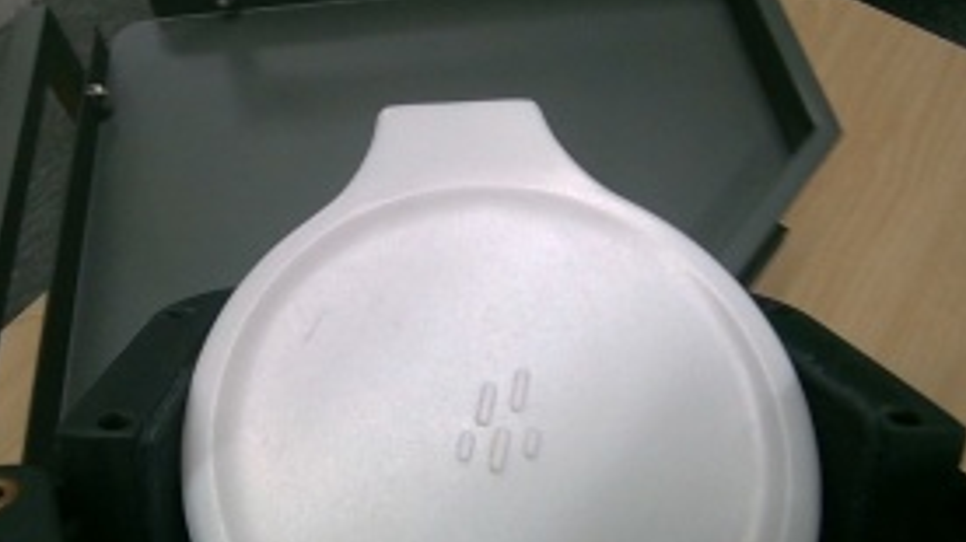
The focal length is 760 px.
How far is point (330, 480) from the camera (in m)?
0.076
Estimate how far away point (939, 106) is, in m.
0.574
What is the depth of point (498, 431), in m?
0.077
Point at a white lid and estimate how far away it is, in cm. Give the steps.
Location: (502, 477)
Endpoints: (190, 407), (803, 407)
Apparent span = 803 - 190 = 613 px
Real span ≈ 6.3 cm
Distance = focal length × real span / apparent span = 760 × 6.3 / 613 = 7.8 cm
